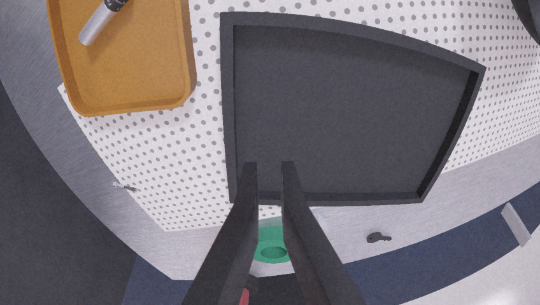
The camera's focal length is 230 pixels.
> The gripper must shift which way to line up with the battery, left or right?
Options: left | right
left
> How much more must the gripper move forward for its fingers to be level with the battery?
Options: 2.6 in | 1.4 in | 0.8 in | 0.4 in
2.6 in
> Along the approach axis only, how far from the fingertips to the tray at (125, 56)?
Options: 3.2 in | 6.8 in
3.2 in
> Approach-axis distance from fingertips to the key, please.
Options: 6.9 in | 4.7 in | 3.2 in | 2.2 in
3.2 in
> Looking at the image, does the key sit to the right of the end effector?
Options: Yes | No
Yes
